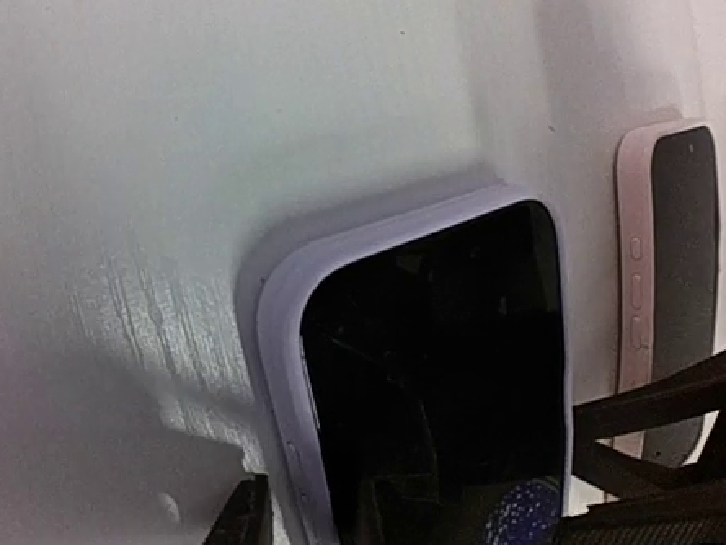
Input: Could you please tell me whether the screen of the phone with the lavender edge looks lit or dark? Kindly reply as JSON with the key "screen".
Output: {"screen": "dark"}
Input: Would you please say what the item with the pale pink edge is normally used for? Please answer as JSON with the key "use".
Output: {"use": "making calls, sending messages and using apps"}
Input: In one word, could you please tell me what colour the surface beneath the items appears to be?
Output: White
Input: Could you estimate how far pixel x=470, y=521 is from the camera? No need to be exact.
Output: 120 mm
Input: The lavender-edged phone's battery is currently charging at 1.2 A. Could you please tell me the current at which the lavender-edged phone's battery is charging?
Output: The lavender-edged phone's battery is charging at 1.2 A.
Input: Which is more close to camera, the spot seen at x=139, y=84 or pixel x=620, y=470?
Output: the spot seen at x=139, y=84
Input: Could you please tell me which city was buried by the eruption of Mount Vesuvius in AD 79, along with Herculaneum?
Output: Pompeii
